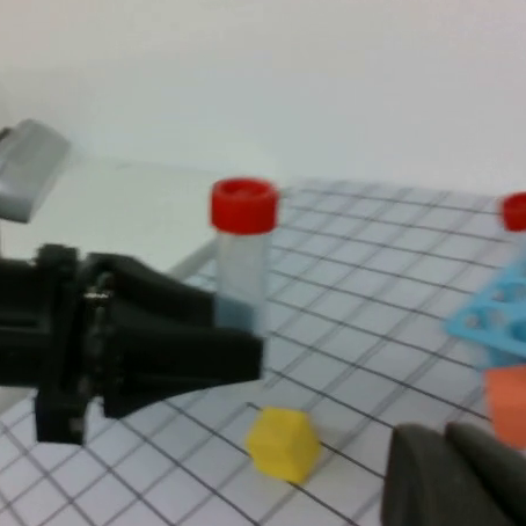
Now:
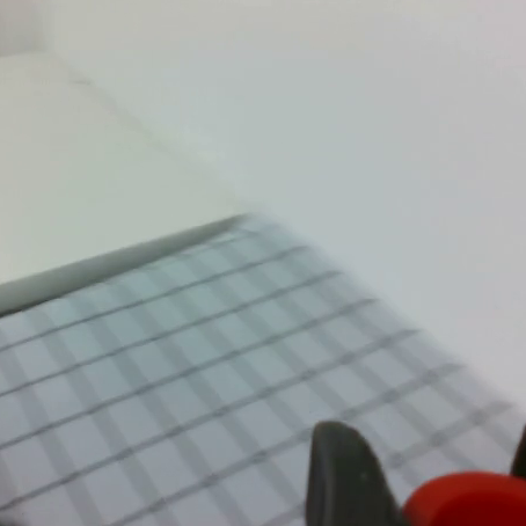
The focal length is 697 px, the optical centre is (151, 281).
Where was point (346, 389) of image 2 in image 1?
[402, 240]
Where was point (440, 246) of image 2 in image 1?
[426, 119]
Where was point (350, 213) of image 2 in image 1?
[359, 135]
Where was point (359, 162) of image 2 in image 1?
[347, 95]
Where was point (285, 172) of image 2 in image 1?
[302, 133]
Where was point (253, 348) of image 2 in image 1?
[324, 246]
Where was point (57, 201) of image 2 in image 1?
[146, 230]
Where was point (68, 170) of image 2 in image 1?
[146, 211]
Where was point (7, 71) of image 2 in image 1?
[73, 176]
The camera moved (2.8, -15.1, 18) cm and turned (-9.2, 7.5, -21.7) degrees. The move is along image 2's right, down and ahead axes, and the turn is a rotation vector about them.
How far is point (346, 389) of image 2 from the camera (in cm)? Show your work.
Match in image 1: (402, 240)
Lens distortion: small
Corrected for the turn = (402, 240) rotated by (9.2, -7.5, 21.7) degrees = (325, 209)
Parallax in y = 209 - 389 = -180 px
Pixels from centre = 209 - 281 = -72 px
Depth = (focal length * move down - pixels from centre * move ahead) / parallax = (697 * (-15.1) - (-72) * 18) / (-180) = (-10524.7 - (-1296)) / (-180) = -9228.7 / (-180) = 51.3 cm
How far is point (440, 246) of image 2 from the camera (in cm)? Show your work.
Match in image 1: (426, 119)
Lens distortion: small
Corrected for the turn = (426, 119) rotated by (9.2, -7.5, 21.7) degrees = (395, 107)
Parallax in y = 107 - 246 = -139 px
Pixels from centre = 107 - 281 = -174 px
Depth = (focal length * move down - pixels from centre * move ahead) / parallax = (697 * (-15.1) - (-174) * 18) / (-139) = (-10524.7 - (-3132)) / (-139) = -7392.7 / (-139) = 53.2 cm
